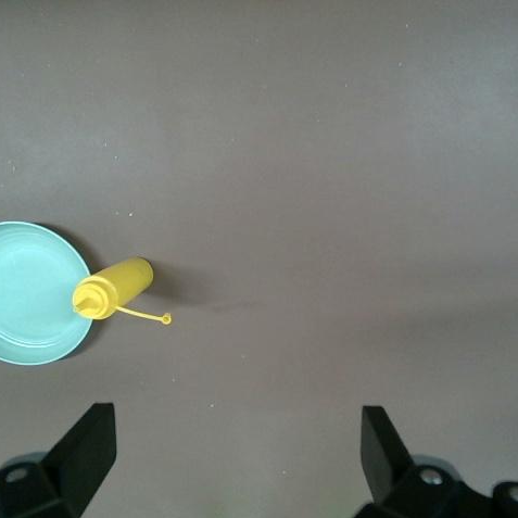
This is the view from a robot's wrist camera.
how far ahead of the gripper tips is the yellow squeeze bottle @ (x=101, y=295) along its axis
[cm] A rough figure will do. 27 centimeters
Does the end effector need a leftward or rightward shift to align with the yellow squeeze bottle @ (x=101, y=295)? Left
